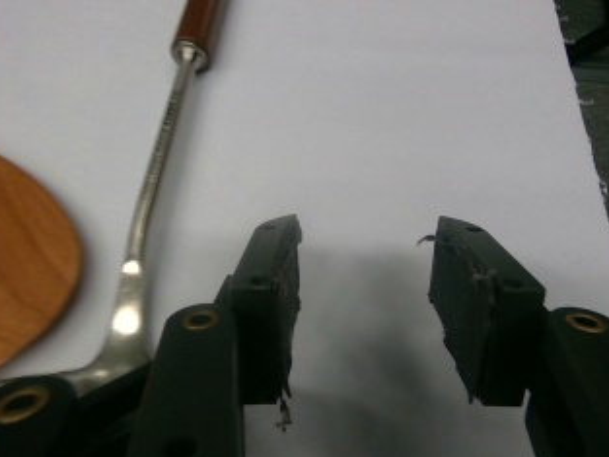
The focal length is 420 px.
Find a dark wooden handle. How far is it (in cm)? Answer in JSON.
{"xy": [199, 24], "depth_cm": 18.7}
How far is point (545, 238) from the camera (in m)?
0.149
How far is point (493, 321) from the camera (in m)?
0.073
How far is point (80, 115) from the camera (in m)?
0.179
